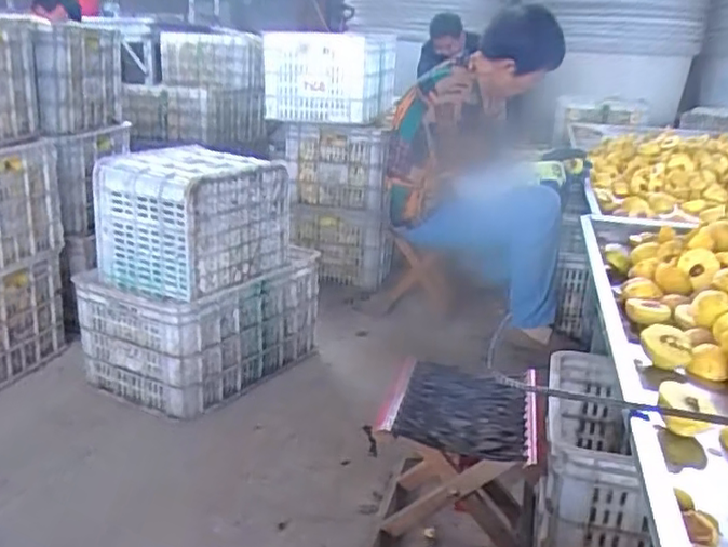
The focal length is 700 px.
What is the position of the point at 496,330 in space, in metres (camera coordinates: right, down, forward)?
(0.373, 0.160, 1.981)

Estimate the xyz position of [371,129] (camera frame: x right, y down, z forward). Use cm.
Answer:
(2.2, -44.8, 218.3)

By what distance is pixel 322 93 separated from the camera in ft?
7.25

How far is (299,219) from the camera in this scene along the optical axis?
2331mm

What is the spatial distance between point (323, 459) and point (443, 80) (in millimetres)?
1084

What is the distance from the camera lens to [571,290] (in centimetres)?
204.5

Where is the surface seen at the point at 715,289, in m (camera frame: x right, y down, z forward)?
(0.540, 0.024, 1.079)

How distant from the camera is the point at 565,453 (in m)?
0.99

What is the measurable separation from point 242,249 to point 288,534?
25.05 inches

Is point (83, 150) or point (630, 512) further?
point (83, 150)

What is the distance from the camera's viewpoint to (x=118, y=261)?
61.15 inches

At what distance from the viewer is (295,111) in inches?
89.76

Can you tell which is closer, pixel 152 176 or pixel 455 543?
pixel 455 543

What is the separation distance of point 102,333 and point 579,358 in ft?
3.38

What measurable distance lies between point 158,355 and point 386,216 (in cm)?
91.8

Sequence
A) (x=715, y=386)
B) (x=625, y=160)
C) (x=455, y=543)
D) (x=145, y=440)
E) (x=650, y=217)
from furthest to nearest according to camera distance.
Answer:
(x=625, y=160) → (x=650, y=217) → (x=145, y=440) → (x=455, y=543) → (x=715, y=386)

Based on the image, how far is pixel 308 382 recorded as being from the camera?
1804 millimetres

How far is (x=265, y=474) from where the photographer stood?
1328mm

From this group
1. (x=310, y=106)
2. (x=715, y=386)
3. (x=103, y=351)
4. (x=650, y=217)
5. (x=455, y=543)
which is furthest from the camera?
(x=310, y=106)

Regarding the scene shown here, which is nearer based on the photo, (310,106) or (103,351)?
(103,351)

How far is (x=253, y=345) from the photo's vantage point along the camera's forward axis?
1.66m

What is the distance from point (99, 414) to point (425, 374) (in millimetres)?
753

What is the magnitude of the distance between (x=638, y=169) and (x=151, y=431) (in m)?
1.79
